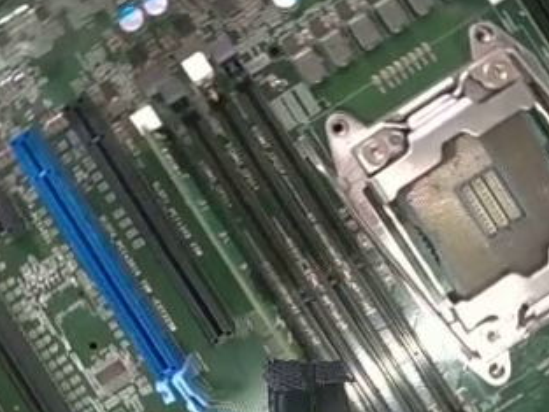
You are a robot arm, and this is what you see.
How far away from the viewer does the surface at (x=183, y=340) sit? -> 23.7 cm.
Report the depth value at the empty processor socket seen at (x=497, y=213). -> 23.1 cm.
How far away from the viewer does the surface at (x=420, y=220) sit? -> 22.9 cm.
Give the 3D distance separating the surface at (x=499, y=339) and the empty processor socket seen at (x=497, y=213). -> 4.1 cm.
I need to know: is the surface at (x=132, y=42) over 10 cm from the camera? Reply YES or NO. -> YES.
